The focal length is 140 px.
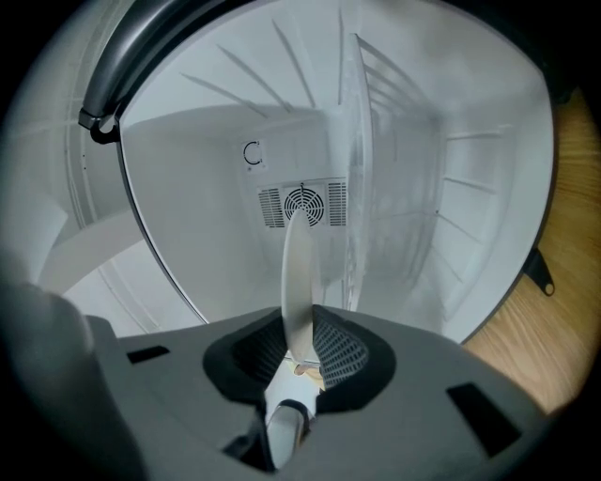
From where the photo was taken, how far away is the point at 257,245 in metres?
0.346

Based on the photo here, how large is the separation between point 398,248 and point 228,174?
385 millimetres

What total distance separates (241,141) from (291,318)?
0.302 m

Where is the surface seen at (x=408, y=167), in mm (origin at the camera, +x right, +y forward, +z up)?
(186, 198, 124)

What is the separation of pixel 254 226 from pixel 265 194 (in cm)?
8.4

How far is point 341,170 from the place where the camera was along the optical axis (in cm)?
23.1

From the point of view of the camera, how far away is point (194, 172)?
0.175 meters

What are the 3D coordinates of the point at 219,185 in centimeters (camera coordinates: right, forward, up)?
(-14.9, 22.8, 9.6)

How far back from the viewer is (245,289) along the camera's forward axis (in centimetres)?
28.9

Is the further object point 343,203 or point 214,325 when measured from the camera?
point 343,203

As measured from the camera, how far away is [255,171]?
10.31 inches

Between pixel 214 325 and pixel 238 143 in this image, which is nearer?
pixel 214 325

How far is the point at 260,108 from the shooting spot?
0.151 meters

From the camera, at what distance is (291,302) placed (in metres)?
0.094

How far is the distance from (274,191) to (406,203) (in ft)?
0.844

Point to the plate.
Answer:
[298, 272]

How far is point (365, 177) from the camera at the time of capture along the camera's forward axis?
87 mm

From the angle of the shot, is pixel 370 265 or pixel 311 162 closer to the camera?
pixel 311 162
